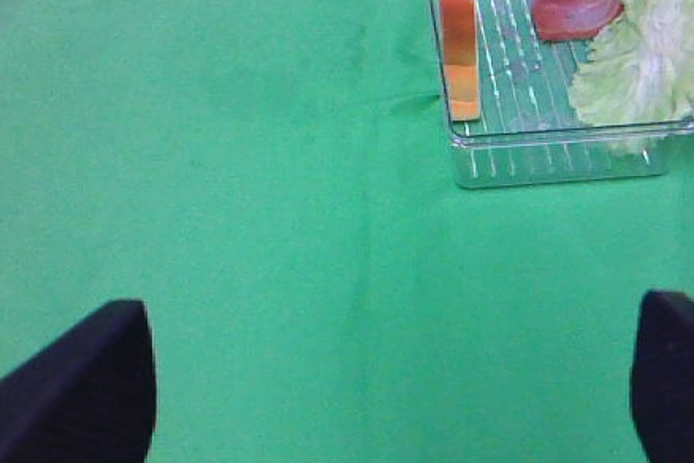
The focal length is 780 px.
Right now, the bacon strip near (563, 16) is 442 mm from the gripper tips.
Right now, the lettuce is 375 mm from the gripper tips.
Right now, the green cloth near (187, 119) is 390 mm from the gripper tips.
